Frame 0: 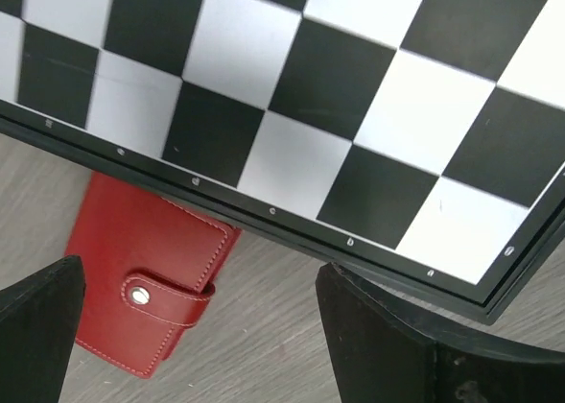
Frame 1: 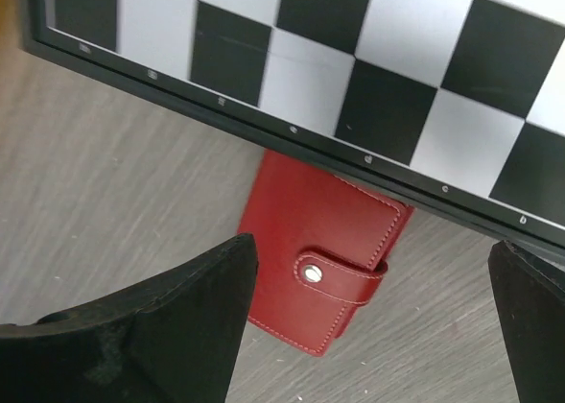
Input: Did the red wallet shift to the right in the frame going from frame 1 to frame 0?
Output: No.
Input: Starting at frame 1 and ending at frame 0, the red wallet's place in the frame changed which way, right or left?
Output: Left.
